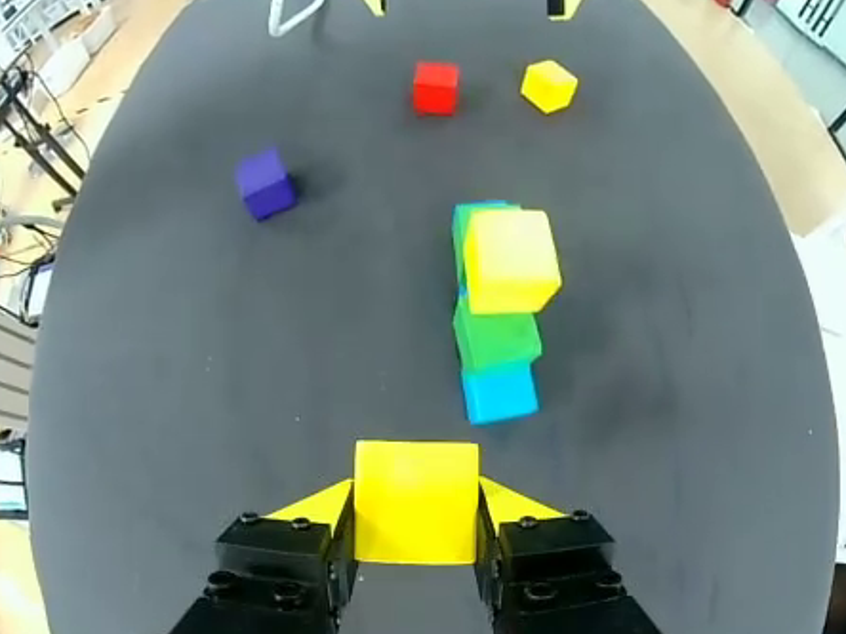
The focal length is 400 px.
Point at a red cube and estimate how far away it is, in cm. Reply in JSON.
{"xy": [437, 80], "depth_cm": 25.0}
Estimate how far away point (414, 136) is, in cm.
26.6
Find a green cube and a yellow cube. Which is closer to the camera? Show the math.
Green cube: pixel (490, 341), depth ≈ 16.0 cm
Yellow cube: pixel (513, 271), depth ≈ 13.8 cm
Depths: 13.8 < 16.0
Closer to the camera: yellow cube
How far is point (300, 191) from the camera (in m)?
0.249
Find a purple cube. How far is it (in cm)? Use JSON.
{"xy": [261, 179], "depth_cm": 21.8}
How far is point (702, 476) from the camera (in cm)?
20.2
